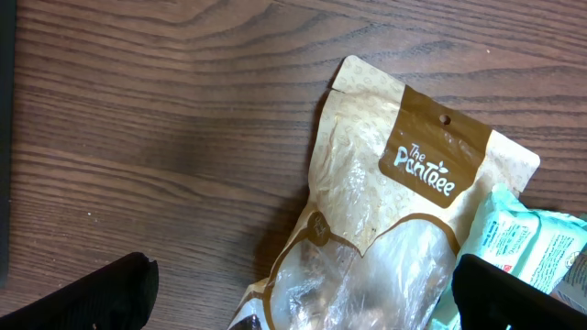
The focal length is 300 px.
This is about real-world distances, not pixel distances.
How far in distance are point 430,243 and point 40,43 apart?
0.959 feet

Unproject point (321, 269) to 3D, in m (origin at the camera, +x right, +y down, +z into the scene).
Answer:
(0.016, 0.063, 0.183)

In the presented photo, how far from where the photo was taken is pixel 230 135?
0.673 feet

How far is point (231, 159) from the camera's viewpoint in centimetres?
20.8

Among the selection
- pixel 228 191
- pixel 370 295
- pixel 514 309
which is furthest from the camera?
pixel 228 191

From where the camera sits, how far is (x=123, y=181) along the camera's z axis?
8.33 inches

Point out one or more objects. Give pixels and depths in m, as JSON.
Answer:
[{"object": "snack bag", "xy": [394, 211], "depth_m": 0.185}]

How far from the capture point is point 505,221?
0.179 meters

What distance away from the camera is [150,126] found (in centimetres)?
20.4

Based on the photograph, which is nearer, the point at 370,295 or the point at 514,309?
the point at 514,309

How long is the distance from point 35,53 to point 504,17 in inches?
12.18

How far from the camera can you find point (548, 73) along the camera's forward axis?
197mm

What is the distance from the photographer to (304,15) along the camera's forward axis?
0.191 m

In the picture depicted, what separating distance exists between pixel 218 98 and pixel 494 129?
0.625 feet

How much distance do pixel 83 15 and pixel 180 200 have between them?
13.6cm

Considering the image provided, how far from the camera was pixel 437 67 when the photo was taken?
0.197m

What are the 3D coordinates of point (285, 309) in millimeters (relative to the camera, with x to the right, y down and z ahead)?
(-6, 92, 191)

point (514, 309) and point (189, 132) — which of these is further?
point (189, 132)
